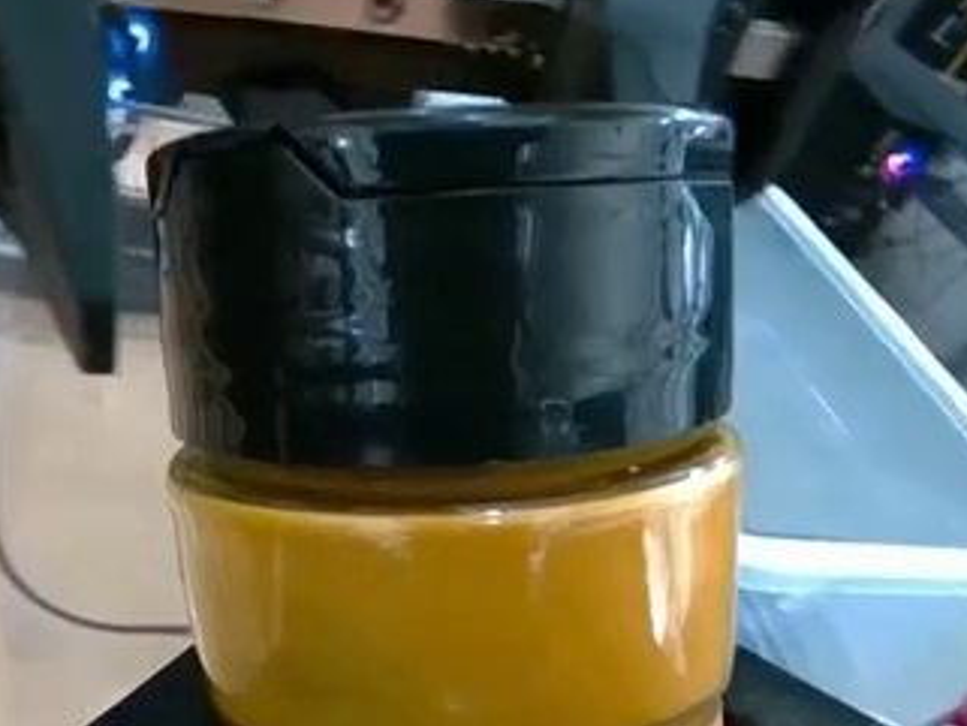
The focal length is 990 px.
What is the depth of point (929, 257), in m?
3.307
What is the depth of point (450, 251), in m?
0.061
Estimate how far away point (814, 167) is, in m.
3.144
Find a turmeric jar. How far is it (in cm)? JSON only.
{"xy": [453, 474], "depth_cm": 6.4}
